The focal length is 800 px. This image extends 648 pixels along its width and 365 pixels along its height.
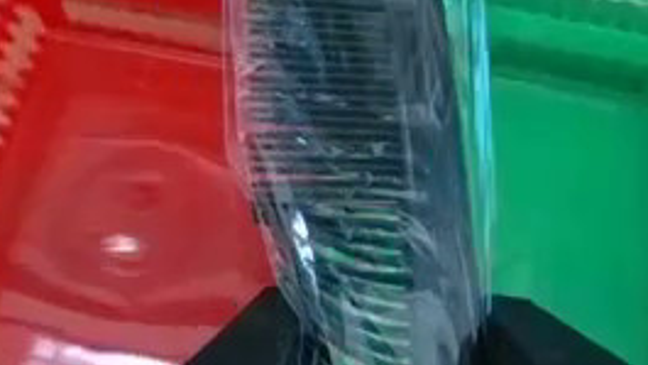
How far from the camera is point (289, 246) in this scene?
9.9cm

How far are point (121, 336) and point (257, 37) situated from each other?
0.470ft

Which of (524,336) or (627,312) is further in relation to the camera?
(627,312)

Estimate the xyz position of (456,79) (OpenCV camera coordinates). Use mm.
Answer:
(18, -14, 107)

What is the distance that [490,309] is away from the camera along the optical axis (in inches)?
3.80

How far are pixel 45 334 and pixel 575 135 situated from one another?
175 mm

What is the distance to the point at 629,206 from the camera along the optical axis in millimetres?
250

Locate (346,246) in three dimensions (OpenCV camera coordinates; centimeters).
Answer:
(0.3, 0.8, 9.8)

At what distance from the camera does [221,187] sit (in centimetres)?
24.9

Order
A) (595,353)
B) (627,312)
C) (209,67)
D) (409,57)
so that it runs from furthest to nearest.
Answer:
(209,67) > (627,312) > (409,57) > (595,353)

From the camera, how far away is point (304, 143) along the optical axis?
0.103 metres

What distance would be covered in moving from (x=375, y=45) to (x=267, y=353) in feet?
0.149

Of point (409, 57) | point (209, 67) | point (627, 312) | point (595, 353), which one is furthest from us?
point (209, 67)

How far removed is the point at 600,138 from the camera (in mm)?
260

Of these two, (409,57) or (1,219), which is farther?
(1,219)

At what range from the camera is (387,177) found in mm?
101

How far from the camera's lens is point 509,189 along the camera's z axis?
250 millimetres

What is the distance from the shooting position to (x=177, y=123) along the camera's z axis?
10.09 inches

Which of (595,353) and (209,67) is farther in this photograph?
(209,67)

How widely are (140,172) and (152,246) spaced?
2.5 centimetres

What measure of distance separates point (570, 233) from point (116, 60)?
6.16 inches

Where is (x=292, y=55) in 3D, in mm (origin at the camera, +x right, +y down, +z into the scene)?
(-4, -17, 107)
